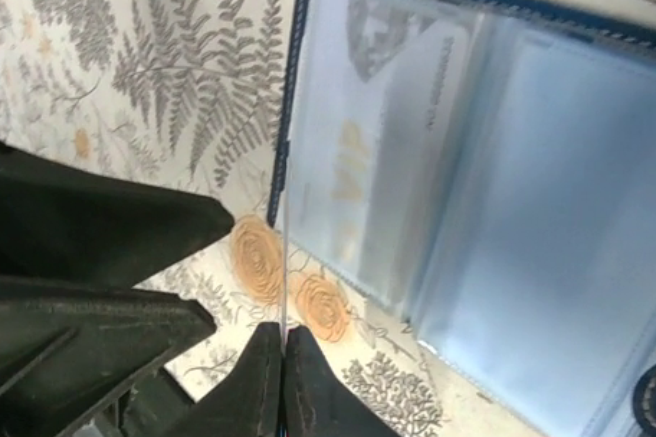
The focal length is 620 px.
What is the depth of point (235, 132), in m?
0.26
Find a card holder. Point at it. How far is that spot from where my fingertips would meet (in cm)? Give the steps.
Where the fingertips would meet: pixel (286, 335), depth ~ 14.9 cm
Card holder: pixel (548, 164), depth ~ 14.7 cm
Forward = object depth - fingertip depth = 14.7 - 14.9 = -0.2 cm
Right of the fingertips ~ 6.2 cm
Down from the fingertips ~ -4.1 cm
Straight-line distance = sqrt(forward**2 + right**2 + down**2) = sqrt((-0.2)**2 + 6.2**2 + (-4.1)**2) = 7.4 cm
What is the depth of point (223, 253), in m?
0.29
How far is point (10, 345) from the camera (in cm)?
17.0
